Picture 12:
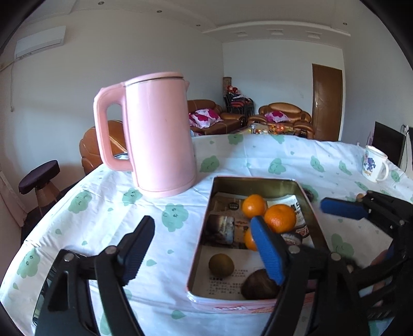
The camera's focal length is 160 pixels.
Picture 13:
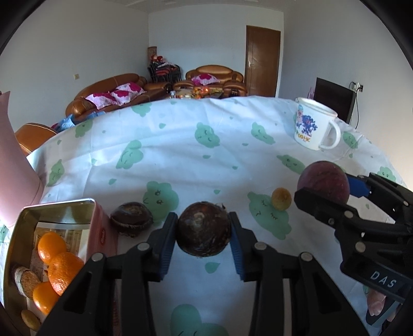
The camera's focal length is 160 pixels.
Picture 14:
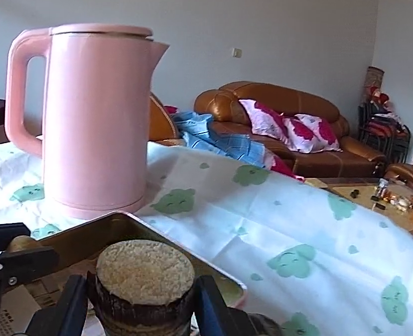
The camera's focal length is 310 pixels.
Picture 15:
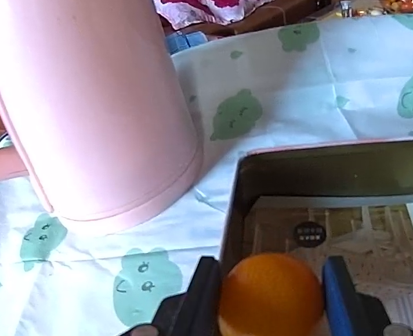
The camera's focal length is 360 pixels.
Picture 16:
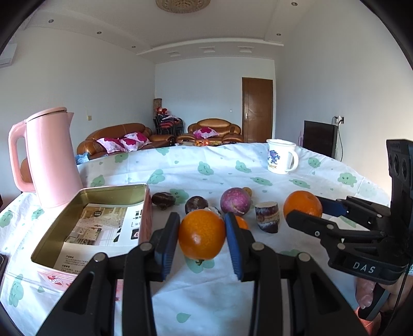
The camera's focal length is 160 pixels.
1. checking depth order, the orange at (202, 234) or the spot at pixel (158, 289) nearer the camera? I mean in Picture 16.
orange at (202, 234)
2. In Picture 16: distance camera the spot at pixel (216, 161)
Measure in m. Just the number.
0.493
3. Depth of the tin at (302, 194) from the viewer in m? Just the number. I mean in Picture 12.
0.208
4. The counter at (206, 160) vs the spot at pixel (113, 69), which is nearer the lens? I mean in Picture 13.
counter at (206, 160)
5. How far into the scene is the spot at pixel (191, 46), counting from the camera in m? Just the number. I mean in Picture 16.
2.938
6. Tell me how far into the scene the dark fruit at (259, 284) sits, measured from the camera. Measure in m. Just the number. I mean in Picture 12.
0.120
